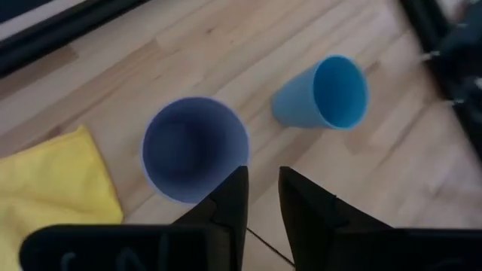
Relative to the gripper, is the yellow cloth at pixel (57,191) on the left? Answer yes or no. yes
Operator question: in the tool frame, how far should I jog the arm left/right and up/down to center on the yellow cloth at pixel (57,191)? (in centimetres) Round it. left: 19 cm; down: 8 cm
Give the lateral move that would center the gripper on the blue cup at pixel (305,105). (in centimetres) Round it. right: 5 cm
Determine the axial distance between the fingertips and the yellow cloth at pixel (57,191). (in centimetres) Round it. 11 cm
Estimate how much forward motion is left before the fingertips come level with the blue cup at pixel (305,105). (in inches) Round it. 6 in
